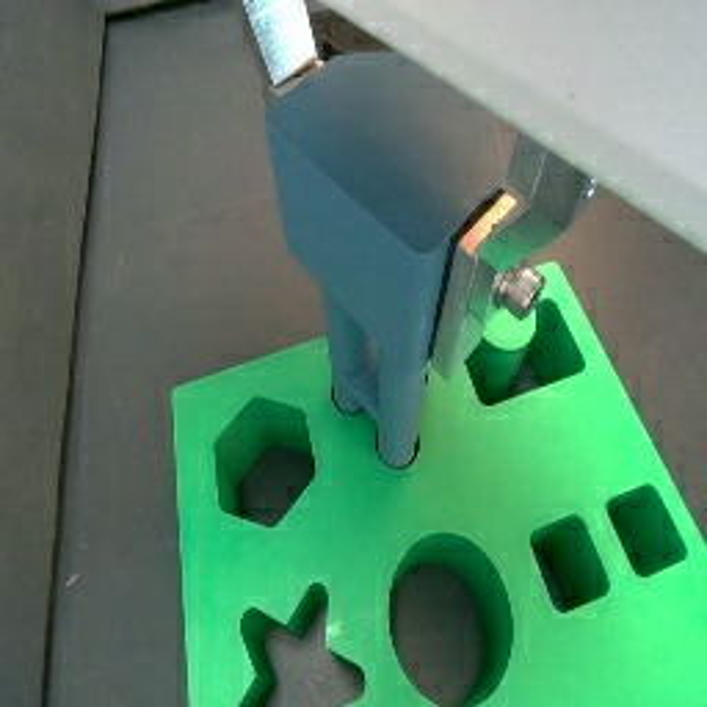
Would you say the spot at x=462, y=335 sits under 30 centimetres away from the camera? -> Yes.
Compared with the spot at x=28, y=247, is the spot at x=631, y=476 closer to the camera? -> Yes.
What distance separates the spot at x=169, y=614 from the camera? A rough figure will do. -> Around 24 centimetres.
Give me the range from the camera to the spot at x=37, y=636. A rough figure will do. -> Around 23 centimetres.
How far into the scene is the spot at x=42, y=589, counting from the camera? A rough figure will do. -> Around 24 centimetres.
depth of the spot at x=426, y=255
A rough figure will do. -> Around 12 centimetres.
